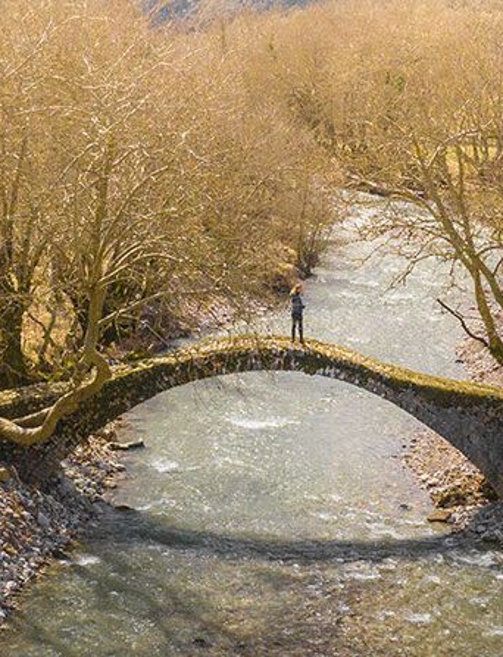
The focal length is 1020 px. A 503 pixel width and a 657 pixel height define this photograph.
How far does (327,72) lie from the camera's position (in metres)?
51.7

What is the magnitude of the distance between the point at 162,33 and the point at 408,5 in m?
25.5

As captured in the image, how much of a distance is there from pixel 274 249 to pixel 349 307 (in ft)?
12.2

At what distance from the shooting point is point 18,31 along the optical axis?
22.5m

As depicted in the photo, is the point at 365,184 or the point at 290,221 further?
the point at 290,221

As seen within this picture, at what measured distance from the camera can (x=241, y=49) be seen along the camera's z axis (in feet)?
176

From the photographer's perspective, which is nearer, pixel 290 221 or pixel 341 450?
pixel 341 450

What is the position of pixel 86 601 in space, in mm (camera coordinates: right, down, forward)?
(-3014, 4898, 19121)

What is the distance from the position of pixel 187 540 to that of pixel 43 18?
12556 millimetres

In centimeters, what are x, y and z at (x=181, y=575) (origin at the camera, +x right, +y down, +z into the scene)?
(-136, 467, 2028)

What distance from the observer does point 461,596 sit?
20.1 m

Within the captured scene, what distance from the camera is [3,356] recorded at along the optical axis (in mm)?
24584

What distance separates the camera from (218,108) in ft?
98.3

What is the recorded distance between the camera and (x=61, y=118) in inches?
868

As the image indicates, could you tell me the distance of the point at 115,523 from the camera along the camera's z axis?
73.5ft

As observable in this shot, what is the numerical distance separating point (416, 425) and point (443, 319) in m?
10.5

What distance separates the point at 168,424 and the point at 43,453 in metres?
6.16

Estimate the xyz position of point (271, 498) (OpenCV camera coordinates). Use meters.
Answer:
(0.42, 3.82, 24.03)

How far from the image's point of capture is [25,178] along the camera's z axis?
2217 centimetres

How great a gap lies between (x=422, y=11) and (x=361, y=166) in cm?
2599

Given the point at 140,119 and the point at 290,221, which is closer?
the point at 140,119

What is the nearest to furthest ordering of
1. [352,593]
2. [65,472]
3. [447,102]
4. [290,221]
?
[352,593] → [65,472] → [447,102] → [290,221]

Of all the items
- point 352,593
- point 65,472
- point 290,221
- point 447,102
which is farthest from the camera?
point 290,221
